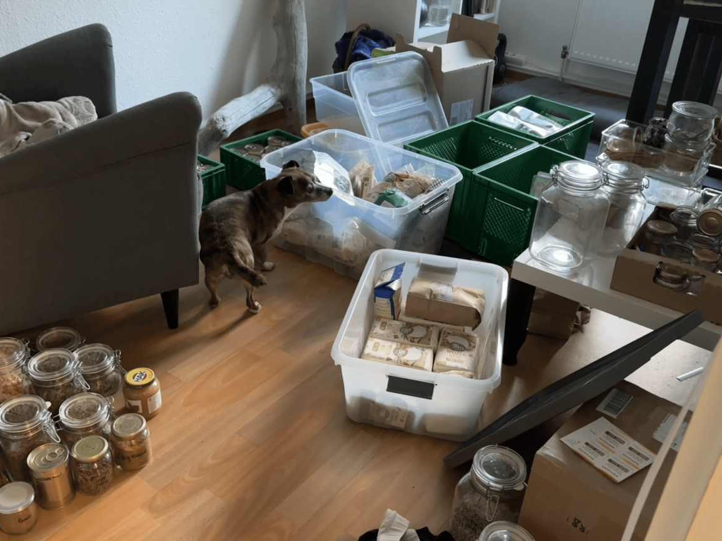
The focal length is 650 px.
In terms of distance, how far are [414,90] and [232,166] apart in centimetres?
90

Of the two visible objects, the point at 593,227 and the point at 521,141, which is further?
the point at 521,141

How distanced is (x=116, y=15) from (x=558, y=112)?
2.01 metres

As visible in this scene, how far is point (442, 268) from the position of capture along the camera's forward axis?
75.2 inches

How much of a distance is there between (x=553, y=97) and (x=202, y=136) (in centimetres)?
225

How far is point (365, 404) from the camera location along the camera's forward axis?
5.61ft

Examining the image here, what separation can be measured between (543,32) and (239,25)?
2147mm

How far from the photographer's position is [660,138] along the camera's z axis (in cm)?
221

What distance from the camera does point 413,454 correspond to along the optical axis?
1.67m

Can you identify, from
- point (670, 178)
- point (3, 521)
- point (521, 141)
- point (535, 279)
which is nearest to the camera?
point (3, 521)

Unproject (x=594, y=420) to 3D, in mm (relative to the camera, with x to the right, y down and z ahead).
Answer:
(494, 318, 1377)

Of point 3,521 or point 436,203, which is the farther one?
point 436,203

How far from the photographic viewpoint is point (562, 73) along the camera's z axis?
4297mm

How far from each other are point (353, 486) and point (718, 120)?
254 centimetres

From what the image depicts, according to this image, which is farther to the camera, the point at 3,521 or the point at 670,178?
the point at 670,178

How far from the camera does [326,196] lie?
219 cm

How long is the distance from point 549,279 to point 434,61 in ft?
5.43

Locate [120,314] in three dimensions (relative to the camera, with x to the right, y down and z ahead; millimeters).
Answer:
(-781, 143, 2120)

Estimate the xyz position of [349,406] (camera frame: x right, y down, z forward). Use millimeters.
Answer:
(-31, 360, 1732)

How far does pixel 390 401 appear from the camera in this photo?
168 centimetres

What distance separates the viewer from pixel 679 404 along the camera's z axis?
159cm

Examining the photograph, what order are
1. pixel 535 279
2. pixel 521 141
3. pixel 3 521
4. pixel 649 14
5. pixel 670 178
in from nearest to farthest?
pixel 3 521
pixel 535 279
pixel 670 178
pixel 521 141
pixel 649 14

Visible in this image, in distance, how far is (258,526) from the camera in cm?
148
